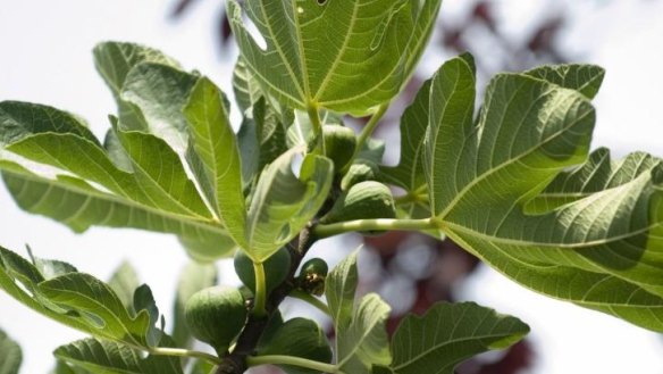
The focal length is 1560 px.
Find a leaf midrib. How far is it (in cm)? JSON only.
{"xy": [508, 164], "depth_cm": 75.5}
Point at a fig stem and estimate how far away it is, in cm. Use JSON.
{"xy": [374, 226], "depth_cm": 80.4}
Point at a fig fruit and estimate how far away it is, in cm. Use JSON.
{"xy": [362, 204], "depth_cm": 80.3}
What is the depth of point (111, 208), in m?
0.916
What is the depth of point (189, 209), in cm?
83.5
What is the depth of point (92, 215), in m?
0.925
